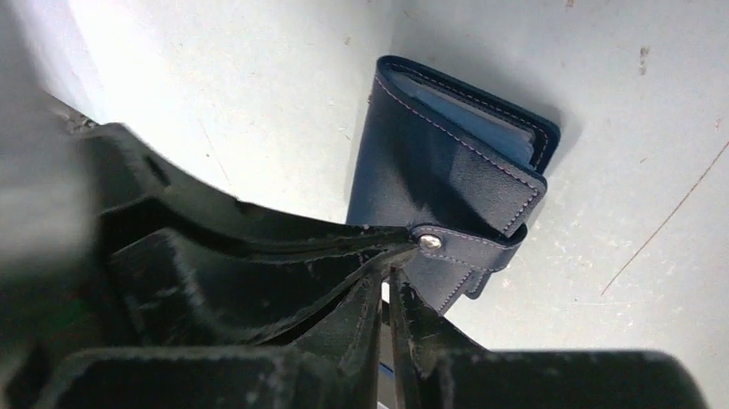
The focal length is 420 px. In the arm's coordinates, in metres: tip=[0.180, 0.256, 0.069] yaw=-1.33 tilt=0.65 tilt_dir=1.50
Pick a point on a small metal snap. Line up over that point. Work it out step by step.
Small metal snap: at (429, 242)
Where the gripper would land: (438, 221)
Offset right in the picture ≈ 0.002 m
Offset up in the picture ≈ -0.006 m
Picture right, in the arm's axes = (cos(yaw), sin(yaw)) = (cos(-1.33), sin(-1.33)) = (0.238, -0.971)
Picture up, in the arm's axes = (-sin(yaw), cos(yaw)) = (0.971, 0.238)
Move = offset right * picture right + offset up * picture up = 0.002 * (0.238, -0.971) + (-0.006) * (0.971, 0.238) = (-0.005, -0.003) m
Target = tip + move = (0.180, 0.256) + (-0.005, -0.003) = (0.175, 0.253) m
Length of the move = sqrt((-0.005)^2 + (-0.003)^2) = 0.006 m
Already lined up (within 0.02 m)? 0.006 < 0.02, so yes
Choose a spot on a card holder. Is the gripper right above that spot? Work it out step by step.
Card holder: at (458, 148)
Where the gripper would land: (438, 221)
Offset right in the picture ≈ 0.004 m
Offset up in the picture ≈ 0.035 m
Picture right, in the arm's axes = (cos(yaw), sin(yaw)) = (cos(-1.33), sin(-1.33)) = (0.238, -0.971)
Picture up, in the arm's axes = (-sin(yaw), cos(yaw)) = (0.971, 0.238)
Move = offset right * picture right + offset up * picture up = 0.004 * (0.238, -0.971) + 0.035 * (0.971, 0.238) = (0.035, 0.004) m
Target = tip + move = (0.180, 0.256) + (0.035, 0.004) = (0.215, 0.260) m
Length of the move = sqrt(0.035^2 + 0.004^2) = 0.035 m
Lined up (within 0.02 m)? 0.035 >= 0.02, so no
